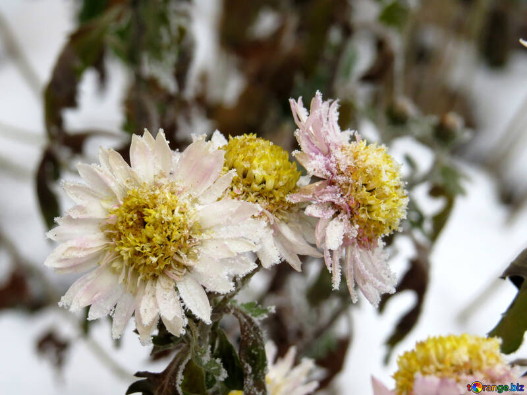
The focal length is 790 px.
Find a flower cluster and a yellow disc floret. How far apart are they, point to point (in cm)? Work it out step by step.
Flower cluster: at (224, 219), depth ≈ 16.9 cm
Yellow disc floret: at (371, 189), depth ≈ 18.2 cm
Difference across the image ≈ 3.4 cm
Depth difference = 18.2 − 16.9 = 1.3 cm
Total distance = √(difference across the image² + depth difference²) = √(3.4² + 1.3²) = 3.6 cm
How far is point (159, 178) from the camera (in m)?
0.175
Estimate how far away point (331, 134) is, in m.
0.179
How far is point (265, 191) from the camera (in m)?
0.179
